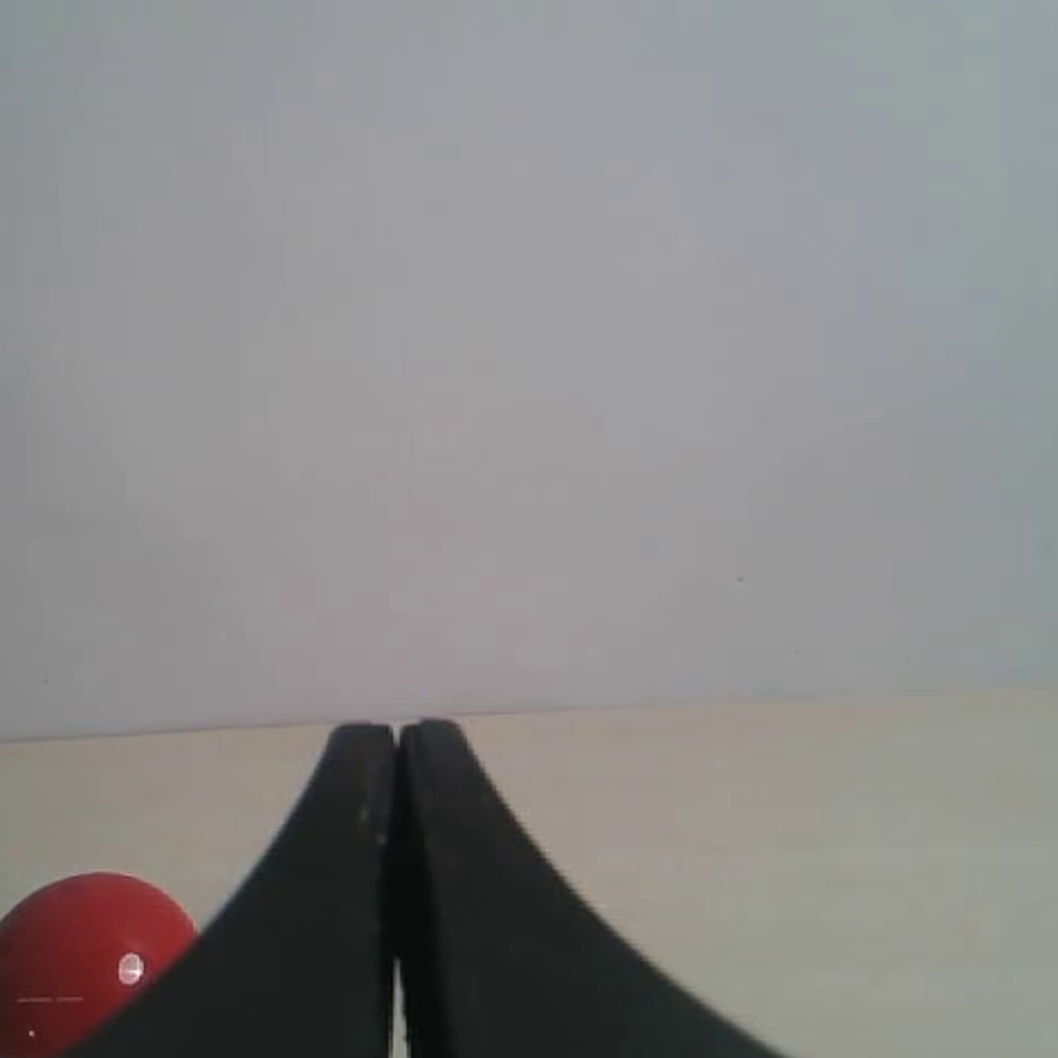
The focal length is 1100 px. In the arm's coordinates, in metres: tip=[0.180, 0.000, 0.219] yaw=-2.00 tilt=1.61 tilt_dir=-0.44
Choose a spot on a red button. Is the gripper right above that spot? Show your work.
Red button: pixel (75, 967)
Going straight down, the gripper lands: below the image
Offset right in the image: about -0.138 m
Offset up in the image: about 0.237 m
Image right, in the arm's axes = (cos(yaw), sin(yaw)) = (cos(-2.00), sin(-2.00)) = (-0.416, -0.909)
Image up, in the arm's axes = (-sin(yaw), cos(yaw)) = (0.909, -0.416)
Move = offset right * image right + offset up * image up = -0.138 * (-0.416, -0.909) + 0.237 * (0.909, -0.416) = (0.273, 0.027) m
New position = tip + move = (0.180, 0.000) + (0.273, 0.027) = (0.453, 0.027) m
Distance to move = sqrt(0.273^2 + 0.027^2) = 0.274 m
Lined up (within 0.02 m)? 0.274 >= 0.02, so no
